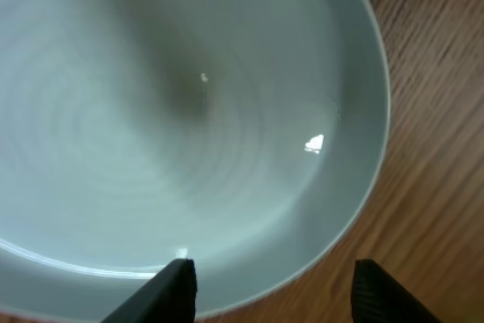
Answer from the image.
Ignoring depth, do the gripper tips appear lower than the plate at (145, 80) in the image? Yes
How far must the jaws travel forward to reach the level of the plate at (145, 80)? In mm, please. 59 mm
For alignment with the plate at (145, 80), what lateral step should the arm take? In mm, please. Left: 43 mm
